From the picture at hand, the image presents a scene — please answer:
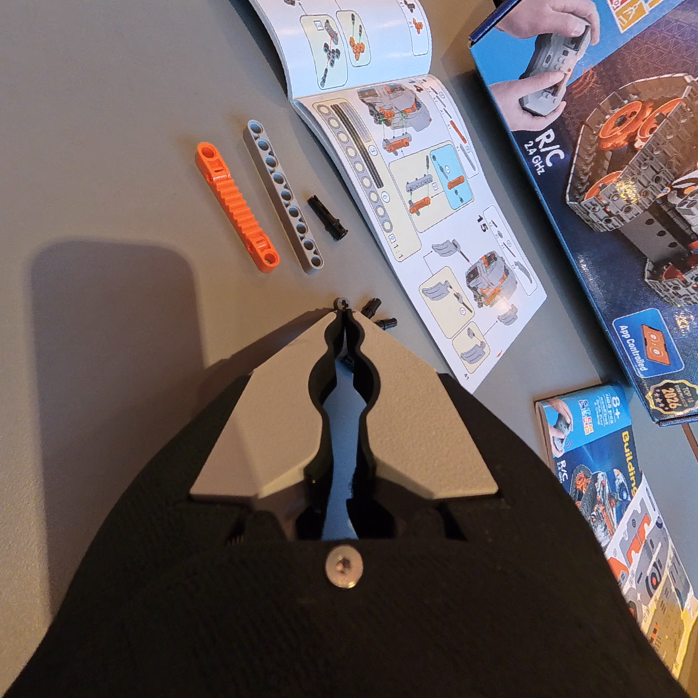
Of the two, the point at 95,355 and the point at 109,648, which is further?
the point at 95,355

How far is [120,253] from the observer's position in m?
0.114

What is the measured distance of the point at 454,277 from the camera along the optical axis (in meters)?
0.199

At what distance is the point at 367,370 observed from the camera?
0.100 meters

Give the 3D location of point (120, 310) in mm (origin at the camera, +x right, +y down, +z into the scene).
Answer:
(-79, -14, 111)

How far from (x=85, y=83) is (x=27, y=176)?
0.044m

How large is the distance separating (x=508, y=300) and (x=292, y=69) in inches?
7.31

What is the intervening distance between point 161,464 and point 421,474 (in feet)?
0.186

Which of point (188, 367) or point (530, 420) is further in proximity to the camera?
point (530, 420)

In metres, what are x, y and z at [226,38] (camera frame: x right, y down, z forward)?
(-0.058, -0.147, 0.149)

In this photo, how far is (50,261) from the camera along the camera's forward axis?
10.4 centimetres

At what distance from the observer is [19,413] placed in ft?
0.311

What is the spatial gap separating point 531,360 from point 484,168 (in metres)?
0.147

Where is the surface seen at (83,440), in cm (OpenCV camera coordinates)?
(-8.3, 2.8, 10.1)

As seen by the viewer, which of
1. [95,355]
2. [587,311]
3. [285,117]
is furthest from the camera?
[587,311]

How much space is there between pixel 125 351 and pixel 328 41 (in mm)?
179

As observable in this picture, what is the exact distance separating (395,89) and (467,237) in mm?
100

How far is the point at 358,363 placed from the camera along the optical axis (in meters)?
0.104

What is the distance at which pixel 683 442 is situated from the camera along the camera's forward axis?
336mm

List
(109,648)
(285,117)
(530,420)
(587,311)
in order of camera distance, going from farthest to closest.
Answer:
(587,311) > (530,420) > (285,117) > (109,648)

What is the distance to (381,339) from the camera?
0.366 ft

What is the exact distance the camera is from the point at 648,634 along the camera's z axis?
0.236 metres
